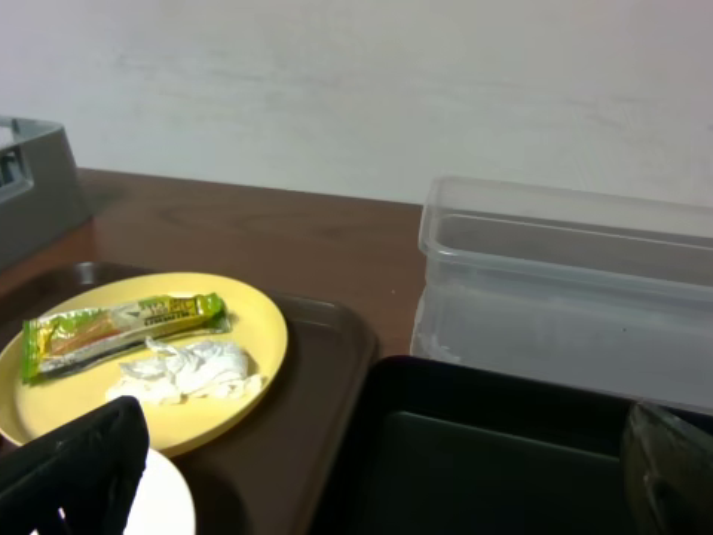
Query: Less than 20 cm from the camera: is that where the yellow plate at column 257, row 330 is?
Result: no
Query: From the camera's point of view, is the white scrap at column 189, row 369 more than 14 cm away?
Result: yes
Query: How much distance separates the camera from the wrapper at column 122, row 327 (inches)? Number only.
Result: 13.7
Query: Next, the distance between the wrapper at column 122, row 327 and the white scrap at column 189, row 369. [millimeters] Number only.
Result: 67
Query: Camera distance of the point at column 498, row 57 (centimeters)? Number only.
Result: 51.5
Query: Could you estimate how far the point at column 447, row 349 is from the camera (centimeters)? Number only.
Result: 36.3
